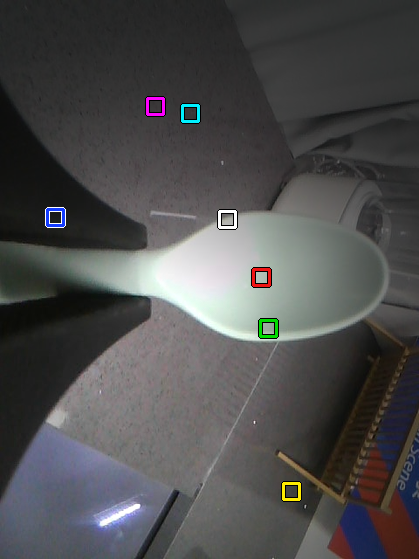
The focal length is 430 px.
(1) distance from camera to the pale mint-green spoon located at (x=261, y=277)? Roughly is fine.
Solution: 14 centimeters
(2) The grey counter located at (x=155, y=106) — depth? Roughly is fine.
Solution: 62 centimeters
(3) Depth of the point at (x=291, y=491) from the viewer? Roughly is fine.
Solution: 113 centimeters
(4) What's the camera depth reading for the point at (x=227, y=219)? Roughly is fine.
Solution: 14 centimeters
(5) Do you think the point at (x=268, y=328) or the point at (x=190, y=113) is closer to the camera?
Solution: the point at (x=268, y=328)
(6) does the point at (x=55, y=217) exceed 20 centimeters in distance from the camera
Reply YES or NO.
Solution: NO
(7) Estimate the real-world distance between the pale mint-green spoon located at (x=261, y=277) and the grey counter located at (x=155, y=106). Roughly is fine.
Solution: 54 centimeters
